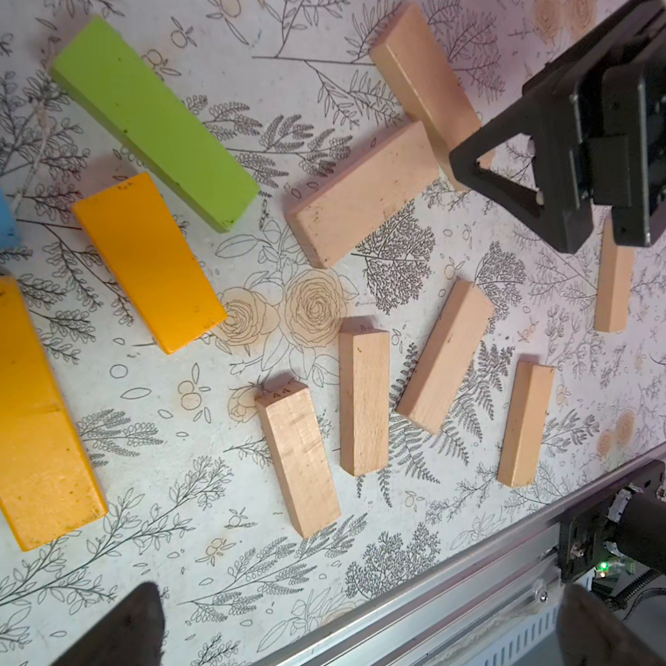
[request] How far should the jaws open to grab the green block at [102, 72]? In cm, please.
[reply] approx. 2.6 cm
